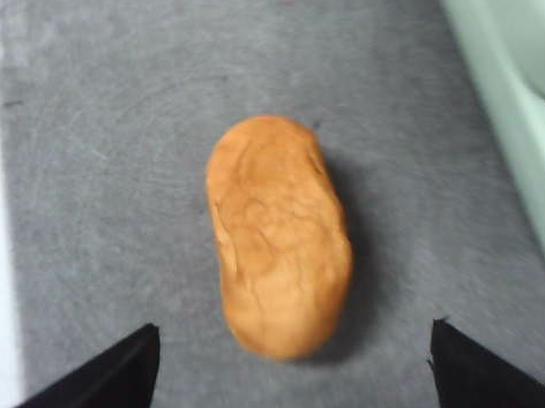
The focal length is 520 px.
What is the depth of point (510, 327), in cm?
21.1
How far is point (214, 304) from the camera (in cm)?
21.8
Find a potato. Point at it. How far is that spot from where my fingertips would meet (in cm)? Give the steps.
Where the fingertips would meet: pixel (298, 339), depth ~ 12.3 cm
Potato: pixel (277, 233), depth ~ 18.0 cm
Ahead = object depth - fingertip depth = 18.0 - 12.3 = 5.7 cm
Right of the fingertips ~ -0.7 cm
Down from the fingertips ~ -2.3 cm
Straight-line distance = sqrt(ahead**2 + right**2 + down**2) = sqrt(5.7**2 + (-0.7)**2 + (-2.3)**2) = 6.2 cm
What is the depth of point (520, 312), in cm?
21.3
